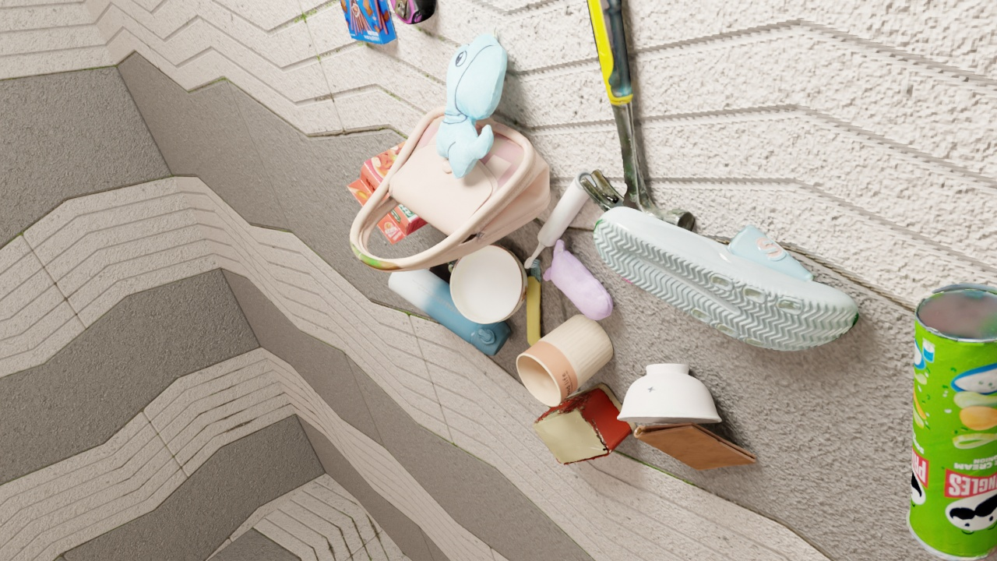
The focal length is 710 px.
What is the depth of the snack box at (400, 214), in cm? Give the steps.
Opposite edges: (372, 157), (411, 233)
Actual size parallel to the image plane: about 12.3 cm
Apparent size = sqrt((411 - 372)^2 + (233 - 157)^2) = 85 px
Distance from the camera = focal length * actual size / apparent size = 710 * 12.3 / 85 = 102.7 cm
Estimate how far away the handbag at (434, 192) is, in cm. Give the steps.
Opposite edges: (365, 202), (550, 202)
Actual size parallel to the image plane: about 22.1 cm
Apparent size = 550 - 365 = 185 px
Distance from the camera = focal length * actual size / apparent size = 710 * 22.1 / 185 = 84.8 cm
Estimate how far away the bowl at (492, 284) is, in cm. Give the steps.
Opposite edges: (488, 245), (488, 324)
Actual size parallel to the image plane: about 11.3 cm
Apparent size = 324 - 245 = 79 px
Distance from the camera = focal length * actual size / apparent size = 710 * 11.3 / 79 = 101.6 cm
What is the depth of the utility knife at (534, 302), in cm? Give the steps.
Opposite edges: (533, 263), (533, 344)
Actual size parallel to the image plane: about 11.9 cm
Apparent size = 344 - 263 = 81 px
Distance from the camera = focal length * actual size / apparent size = 710 * 11.9 / 81 = 104.3 cm
